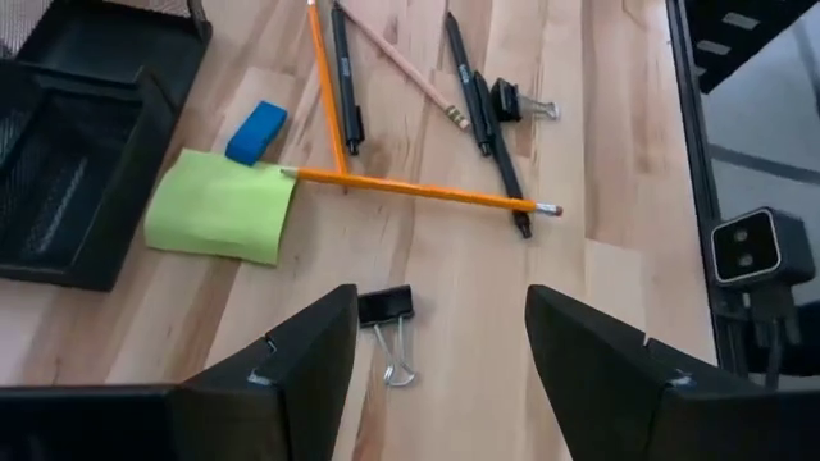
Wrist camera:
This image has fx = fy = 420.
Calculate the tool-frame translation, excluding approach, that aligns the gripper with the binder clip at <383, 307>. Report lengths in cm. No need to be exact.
left: 3 cm / down: 7 cm
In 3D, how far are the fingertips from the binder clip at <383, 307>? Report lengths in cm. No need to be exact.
roughly 14 cm
